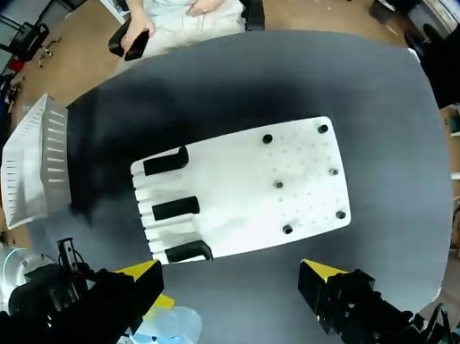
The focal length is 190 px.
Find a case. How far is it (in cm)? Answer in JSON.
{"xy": [168, 331], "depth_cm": 8.4}
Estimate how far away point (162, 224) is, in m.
0.252
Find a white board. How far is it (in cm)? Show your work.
Location: (256, 186)
Edge pixels: (228, 134), (255, 250)
Span in the image = sqrt((255 - 228)**2 + (250 - 134)**2) = 119 px
Real span ~ 16.0 cm
Depth = focal length * real span / span in the image = 190 * 16.0 / 119 = 25.5 cm
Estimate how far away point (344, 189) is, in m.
0.237
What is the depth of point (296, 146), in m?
0.236
